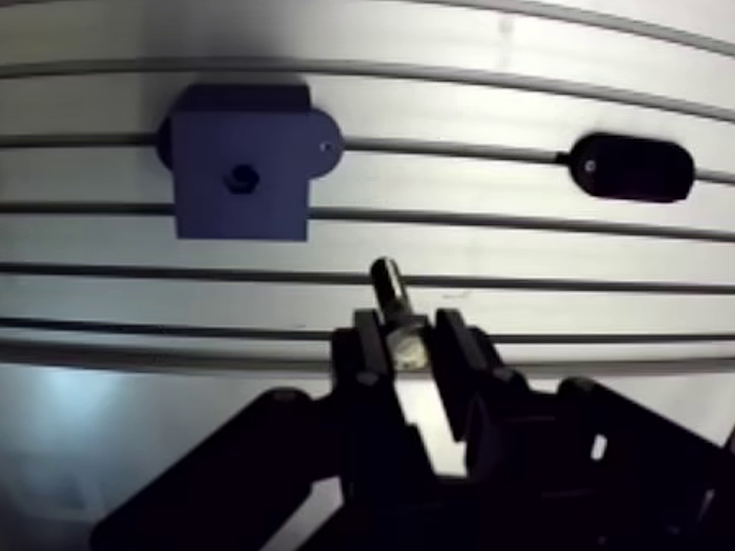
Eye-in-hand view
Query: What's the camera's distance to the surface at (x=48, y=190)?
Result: 15.4 in.
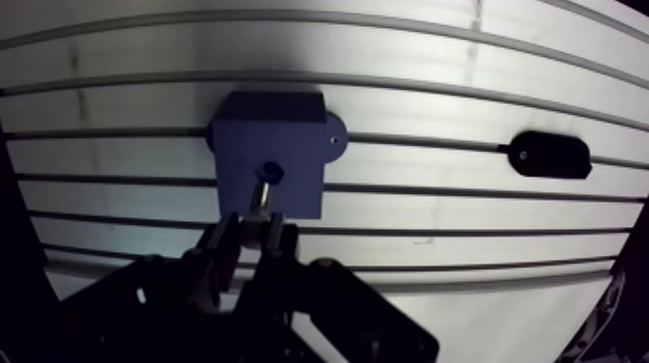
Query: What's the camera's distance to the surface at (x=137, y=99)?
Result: 11.3 in.
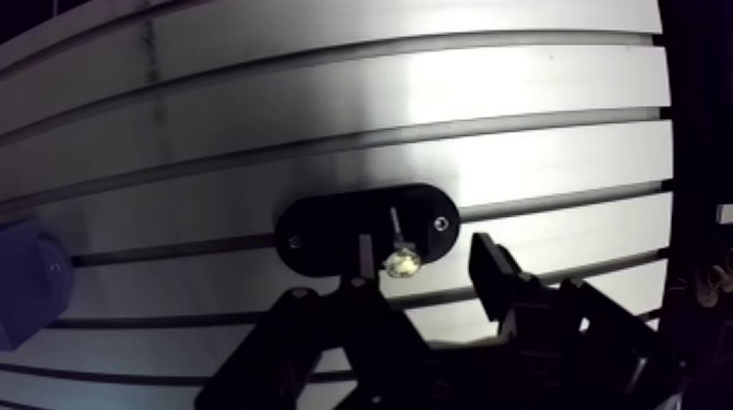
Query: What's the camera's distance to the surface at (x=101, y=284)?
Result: 10.0 in.
